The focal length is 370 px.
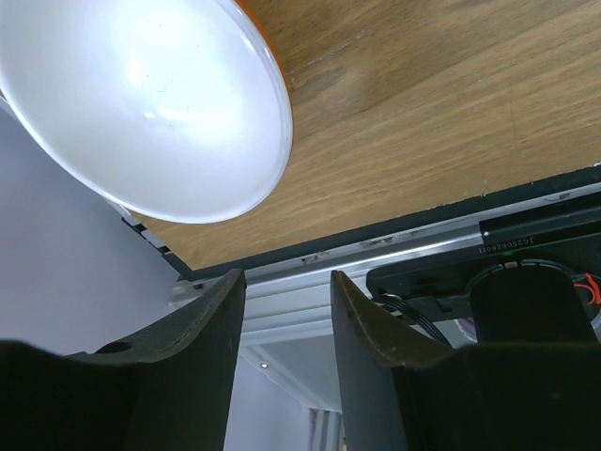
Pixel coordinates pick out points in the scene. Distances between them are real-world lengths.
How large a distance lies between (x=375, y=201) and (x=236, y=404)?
0.286 meters

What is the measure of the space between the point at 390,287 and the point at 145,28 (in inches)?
8.98

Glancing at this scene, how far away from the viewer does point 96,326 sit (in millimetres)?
280

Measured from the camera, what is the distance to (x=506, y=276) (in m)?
0.229

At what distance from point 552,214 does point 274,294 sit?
0.714 ft

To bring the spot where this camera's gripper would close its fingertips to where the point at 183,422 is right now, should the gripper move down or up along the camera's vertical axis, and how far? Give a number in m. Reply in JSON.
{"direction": "down", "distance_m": 0.019}

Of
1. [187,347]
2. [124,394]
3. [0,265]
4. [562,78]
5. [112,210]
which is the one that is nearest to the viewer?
[124,394]

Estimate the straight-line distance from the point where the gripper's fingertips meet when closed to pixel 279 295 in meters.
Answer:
0.183

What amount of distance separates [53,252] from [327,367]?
28.9 centimetres

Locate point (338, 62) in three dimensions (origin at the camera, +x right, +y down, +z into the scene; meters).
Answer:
(0.017, -0.079, 0.173)

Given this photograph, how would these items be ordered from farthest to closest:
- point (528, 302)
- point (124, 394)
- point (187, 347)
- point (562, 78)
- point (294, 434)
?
point (294, 434) > point (528, 302) > point (562, 78) > point (187, 347) > point (124, 394)

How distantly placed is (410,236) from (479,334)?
3.05 inches

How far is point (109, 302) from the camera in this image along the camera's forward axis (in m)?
0.293

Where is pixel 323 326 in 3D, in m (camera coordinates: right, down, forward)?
(0.019, 0.091, 0.347)

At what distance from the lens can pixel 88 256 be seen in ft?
0.941

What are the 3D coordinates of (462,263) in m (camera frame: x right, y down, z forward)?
(0.110, 0.023, 0.252)

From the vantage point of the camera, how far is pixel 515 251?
23.5 cm

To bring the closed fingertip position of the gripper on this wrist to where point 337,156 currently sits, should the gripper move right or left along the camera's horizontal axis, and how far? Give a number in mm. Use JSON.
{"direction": "right", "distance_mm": 26}

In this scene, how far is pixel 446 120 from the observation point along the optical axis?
0.185 m

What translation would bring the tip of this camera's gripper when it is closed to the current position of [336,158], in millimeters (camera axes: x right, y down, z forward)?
(26, -60, 63)

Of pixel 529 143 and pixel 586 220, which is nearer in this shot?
pixel 529 143

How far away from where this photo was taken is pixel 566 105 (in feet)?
0.558

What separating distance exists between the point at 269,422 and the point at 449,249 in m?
0.310

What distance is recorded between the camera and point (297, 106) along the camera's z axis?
19.2cm
